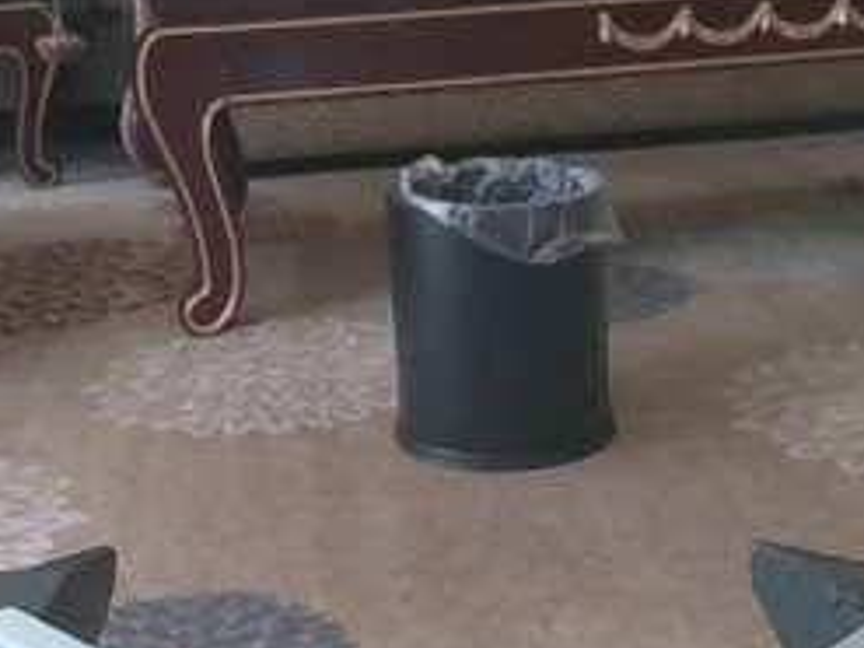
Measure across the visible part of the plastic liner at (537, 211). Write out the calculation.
Real size ≈ 18.0 cm
Edges: (421, 211), (613, 211)
Apparent size = 613 - 421 = 192 px
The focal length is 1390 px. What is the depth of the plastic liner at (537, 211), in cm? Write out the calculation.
Depth = focal length × real size / apparent size = 1390 × 18.0 / 192 = 130.3 cm
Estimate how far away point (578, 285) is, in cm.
129.9
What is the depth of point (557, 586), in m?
1.10
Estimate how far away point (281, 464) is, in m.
1.39
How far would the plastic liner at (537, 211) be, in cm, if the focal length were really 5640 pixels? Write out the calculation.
Depth = focal length × real size / apparent size = 5640 × 18.0 / 192 = 528.8 cm
